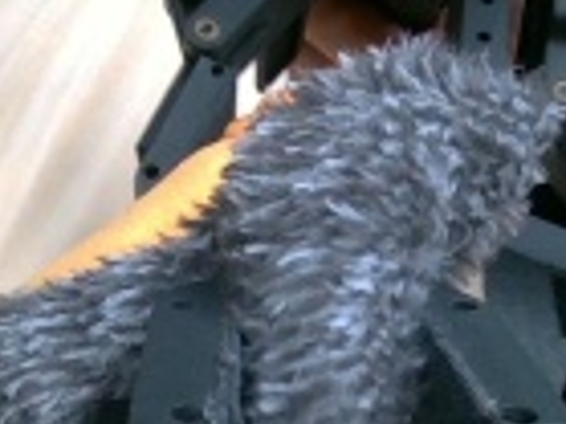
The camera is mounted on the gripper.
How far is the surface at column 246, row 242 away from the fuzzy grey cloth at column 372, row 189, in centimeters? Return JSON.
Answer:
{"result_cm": 1.8}
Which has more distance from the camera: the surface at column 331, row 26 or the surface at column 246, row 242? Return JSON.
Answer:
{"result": "surface at column 331, row 26"}
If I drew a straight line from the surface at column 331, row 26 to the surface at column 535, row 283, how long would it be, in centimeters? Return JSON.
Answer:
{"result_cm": 140.7}
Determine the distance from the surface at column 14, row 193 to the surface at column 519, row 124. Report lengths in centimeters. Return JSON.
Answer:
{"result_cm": 23.0}
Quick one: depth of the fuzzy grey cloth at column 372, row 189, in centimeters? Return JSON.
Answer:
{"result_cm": 11.8}
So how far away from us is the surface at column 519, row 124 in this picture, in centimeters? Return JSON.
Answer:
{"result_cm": 14.4}
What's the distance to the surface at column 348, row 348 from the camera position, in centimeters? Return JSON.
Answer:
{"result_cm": 9.4}
